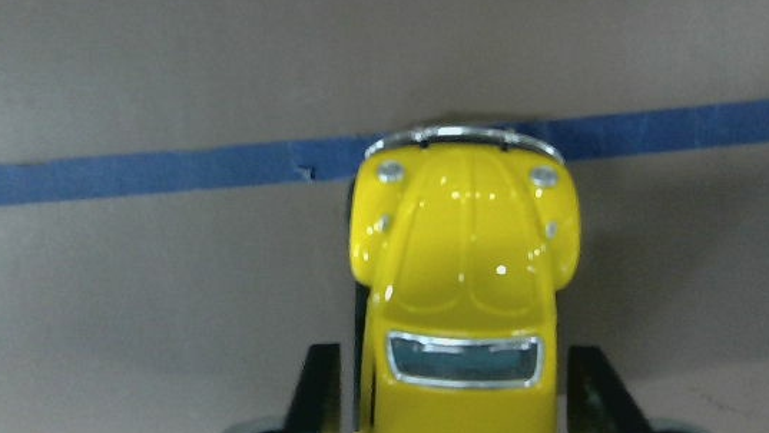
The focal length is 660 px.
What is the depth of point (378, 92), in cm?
16.0
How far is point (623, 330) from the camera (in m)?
0.17
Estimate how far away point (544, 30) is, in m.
0.16
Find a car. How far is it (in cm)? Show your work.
Pixel: (464, 257)
Edges: (364, 306), (556, 306)
Size in pixels = 556 − 364 = 192 px
True size ≈ 4.1 cm
Depth = focal length × true size / size in pixels = 660 × 4.1 / 192 = 14.1 cm
